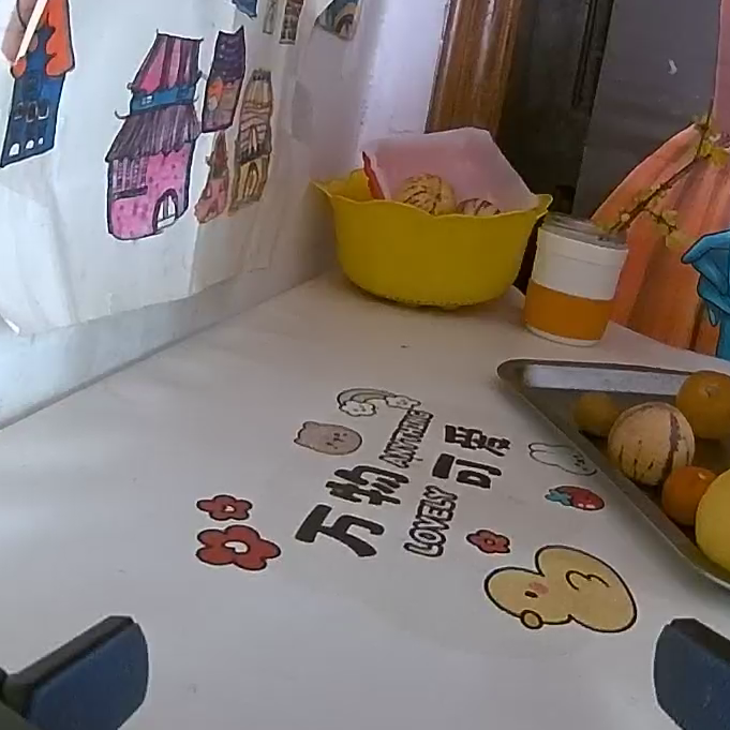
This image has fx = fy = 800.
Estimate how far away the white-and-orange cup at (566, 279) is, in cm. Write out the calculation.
True span ≈ 7.5 cm
Opposite edges: (532, 273), (615, 289)
Span in pixels = √((615 − 532)² + (289 − 273)²) = 85 px
Depth = focal length × true span / span in pixels = 800 × 7.5 / 85 = 70.6 cm
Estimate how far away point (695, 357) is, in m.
0.745
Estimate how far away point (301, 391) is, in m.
0.455
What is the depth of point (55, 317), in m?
0.328
